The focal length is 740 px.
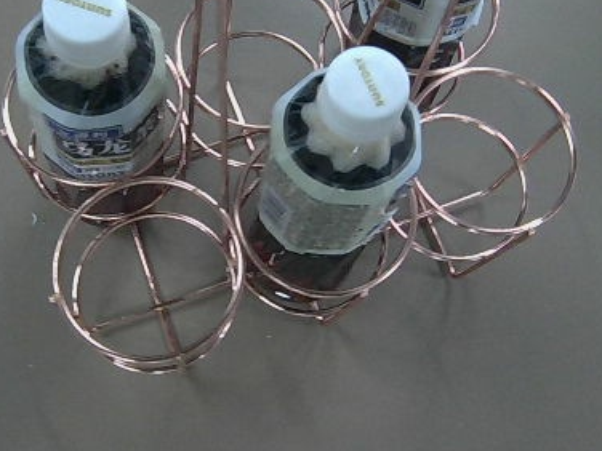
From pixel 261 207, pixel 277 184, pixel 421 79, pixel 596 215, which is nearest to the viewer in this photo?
pixel 277 184

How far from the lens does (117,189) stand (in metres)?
0.35

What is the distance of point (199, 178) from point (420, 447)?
210 mm

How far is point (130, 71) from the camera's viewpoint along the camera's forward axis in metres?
0.29

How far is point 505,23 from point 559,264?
173 mm

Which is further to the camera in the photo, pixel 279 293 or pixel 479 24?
pixel 479 24

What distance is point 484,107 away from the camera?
0.51 metres

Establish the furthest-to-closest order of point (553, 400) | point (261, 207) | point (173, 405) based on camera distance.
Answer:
point (553, 400) > point (173, 405) > point (261, 207)

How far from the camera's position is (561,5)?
541 mm

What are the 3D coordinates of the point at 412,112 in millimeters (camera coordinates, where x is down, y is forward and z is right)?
(-45, 302, 44)

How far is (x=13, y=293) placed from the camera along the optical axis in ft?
1.42

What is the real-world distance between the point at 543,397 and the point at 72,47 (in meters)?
0.34

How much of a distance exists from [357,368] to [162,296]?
0.12 meters

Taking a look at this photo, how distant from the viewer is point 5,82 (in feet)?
1.54

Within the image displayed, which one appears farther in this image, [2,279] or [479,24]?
[479,24]

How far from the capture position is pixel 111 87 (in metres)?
0.28

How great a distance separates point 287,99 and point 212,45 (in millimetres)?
213

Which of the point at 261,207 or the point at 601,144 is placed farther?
the point at 601,144

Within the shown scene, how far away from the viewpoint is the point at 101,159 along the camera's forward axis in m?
0.32

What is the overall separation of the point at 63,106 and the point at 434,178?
10.85 inches

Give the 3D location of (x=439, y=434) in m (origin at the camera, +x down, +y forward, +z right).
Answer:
(0.122, 0.446, 0.080)

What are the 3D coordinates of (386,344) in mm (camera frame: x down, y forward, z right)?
(72, 456, 51)

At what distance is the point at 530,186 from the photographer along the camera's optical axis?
0.50 metres
